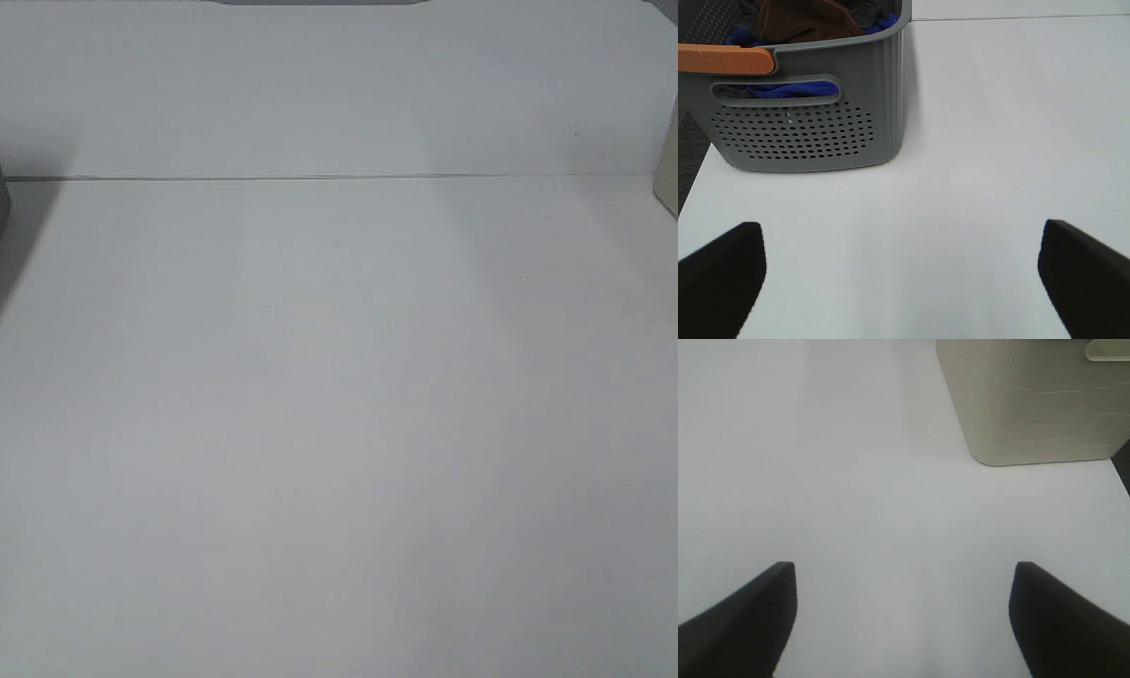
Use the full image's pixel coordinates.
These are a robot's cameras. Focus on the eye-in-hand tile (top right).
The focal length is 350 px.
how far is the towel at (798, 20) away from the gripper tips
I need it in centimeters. 44.4 cm.
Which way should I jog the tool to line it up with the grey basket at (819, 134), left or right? Left.
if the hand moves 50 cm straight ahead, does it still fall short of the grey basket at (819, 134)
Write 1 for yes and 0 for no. 0
